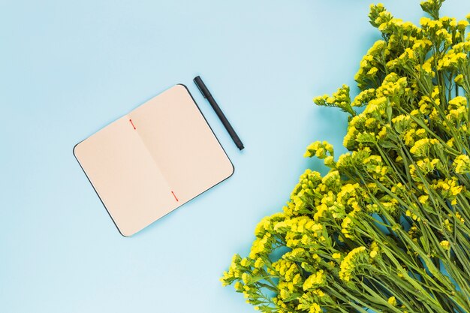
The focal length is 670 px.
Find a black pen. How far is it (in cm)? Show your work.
Position in the image: (218, 111)
Edge pixels: (196, 76), (242, 148)
Span in pixels = sqrt((242 - 196)**2 + (148 - 76)**2) = 85 px
True span ~ 12.5 cm
Depth = focal length * true span / span in pixels = 670 * 12.5 / 85 = 98.5 cm
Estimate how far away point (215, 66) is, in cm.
99.2
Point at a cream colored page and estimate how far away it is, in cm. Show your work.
Position in the image: (125, 176)
Edge pixels: (100, 130), (151, 222)
Span in pixels = sqrt((151 - 100)**2 + (222 - 130)**2) = 105 px
True span ~ 15.2 cm
Depth = focal length * true span / span in pixels = 670 * 15.2 / 105 = 97.0 cm
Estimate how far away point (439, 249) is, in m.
0.795
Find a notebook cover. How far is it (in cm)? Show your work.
Position in the image: (153, 160)
Edge pixels: (97, 194), (209, 125)
Span in pixels = sqrt((209 - 97)**2 + (194 - 125)**2) = 132 px
True span ~ 19.0 cm
Depth = focal length * true span / span in pixels = 670 * 19.0 / 132 = 96.4 cm
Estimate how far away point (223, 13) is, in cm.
99.6
